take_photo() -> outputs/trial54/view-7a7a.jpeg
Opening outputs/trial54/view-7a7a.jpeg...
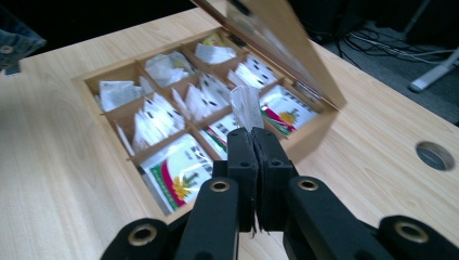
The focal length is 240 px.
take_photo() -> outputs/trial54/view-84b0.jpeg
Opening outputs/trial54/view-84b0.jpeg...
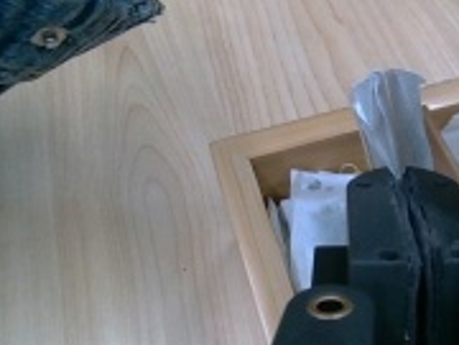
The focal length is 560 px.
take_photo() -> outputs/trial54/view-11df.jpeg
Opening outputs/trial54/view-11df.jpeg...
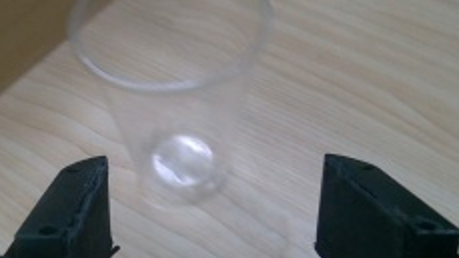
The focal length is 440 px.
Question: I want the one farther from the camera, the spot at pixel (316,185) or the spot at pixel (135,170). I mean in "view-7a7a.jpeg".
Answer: the spot at pixel (135,170)

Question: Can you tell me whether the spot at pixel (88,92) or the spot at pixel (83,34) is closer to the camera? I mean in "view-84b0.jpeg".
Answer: the spot at pixel (83,34)

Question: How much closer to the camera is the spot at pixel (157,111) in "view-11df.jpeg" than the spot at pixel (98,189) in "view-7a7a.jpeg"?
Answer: 124 mm

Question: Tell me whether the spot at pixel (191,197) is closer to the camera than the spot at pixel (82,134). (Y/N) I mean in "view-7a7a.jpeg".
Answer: Y

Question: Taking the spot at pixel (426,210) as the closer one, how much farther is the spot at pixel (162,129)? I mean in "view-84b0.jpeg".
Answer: ~216 mm

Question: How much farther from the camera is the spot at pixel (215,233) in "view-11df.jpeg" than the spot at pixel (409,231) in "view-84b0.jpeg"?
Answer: 114 mm

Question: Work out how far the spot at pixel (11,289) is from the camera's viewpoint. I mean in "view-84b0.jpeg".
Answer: ~266 mm

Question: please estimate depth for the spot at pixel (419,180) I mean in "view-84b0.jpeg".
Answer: ~105 mm

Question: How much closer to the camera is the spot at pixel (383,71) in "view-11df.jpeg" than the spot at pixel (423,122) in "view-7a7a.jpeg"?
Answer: 92 mm

